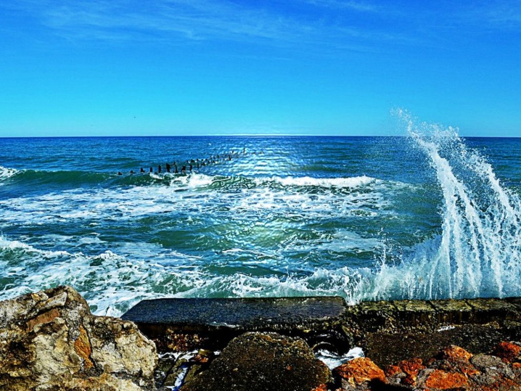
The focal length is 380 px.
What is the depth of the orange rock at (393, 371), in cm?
248.4
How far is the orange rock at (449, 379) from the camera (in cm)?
229.1
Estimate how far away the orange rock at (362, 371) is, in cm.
247.5
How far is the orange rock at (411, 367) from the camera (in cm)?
249.8
